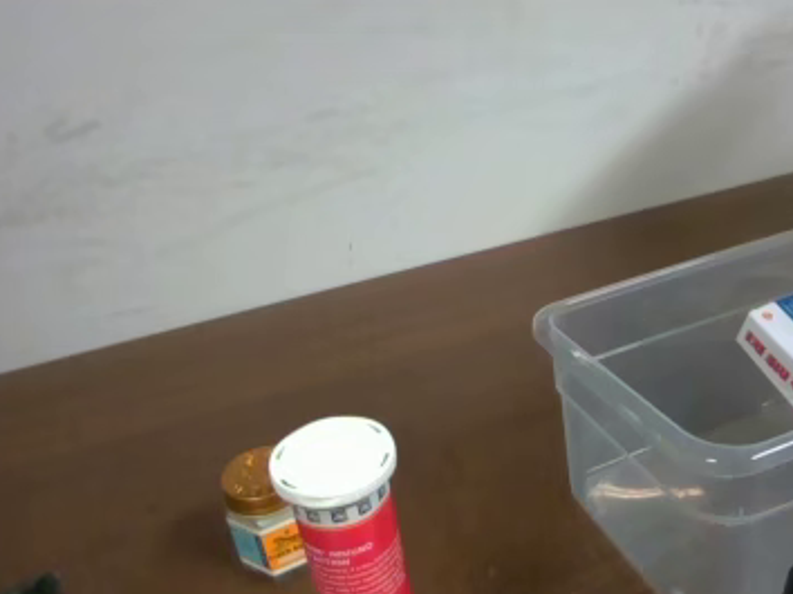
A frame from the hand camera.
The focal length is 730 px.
To get to the container at (720, 492), must the white cap at (330, 462) move right or left in the picture? Return JSON.
Answer: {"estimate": "right"}
one word, left or right: which side of the container at (720, 492) is the small gold-lidded jar on in the picture? Return JSON.
Answer: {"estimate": "left"}
Thinking about the white cap at (330, 462), would the small gold-lidded jar need to go farther away from the camera or closer to the camera to end up in the same spot? Return JSON.
Answer: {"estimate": "closer"}
Is the white cap at (330, 462) narrow enough to fit in a gripper that opens to 0.015 meters? Return JSON.
Answer: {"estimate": false}
